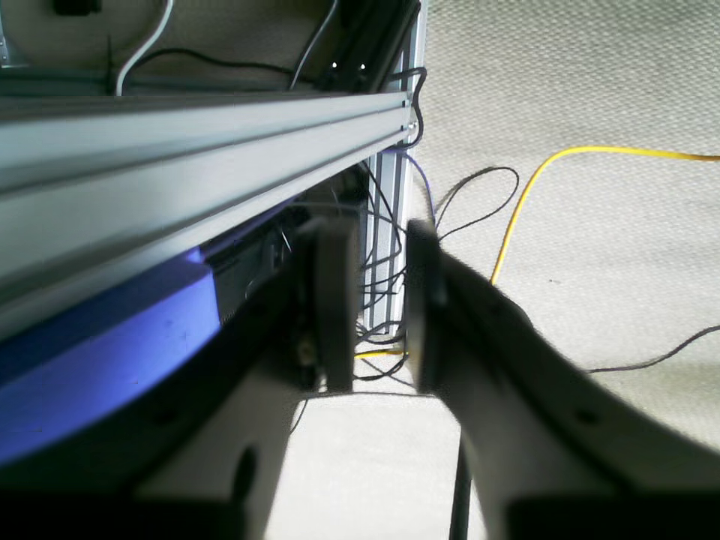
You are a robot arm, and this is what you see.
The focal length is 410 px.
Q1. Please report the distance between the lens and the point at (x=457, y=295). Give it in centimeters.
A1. 8.7 cm

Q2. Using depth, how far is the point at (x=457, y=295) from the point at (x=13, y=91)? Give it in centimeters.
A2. 96.2 cm

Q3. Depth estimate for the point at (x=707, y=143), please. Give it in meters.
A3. 0.507 m

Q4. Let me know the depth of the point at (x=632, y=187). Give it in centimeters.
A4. 55.4 cm

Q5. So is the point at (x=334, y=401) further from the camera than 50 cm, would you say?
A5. yep

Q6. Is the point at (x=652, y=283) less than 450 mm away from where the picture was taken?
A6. nope

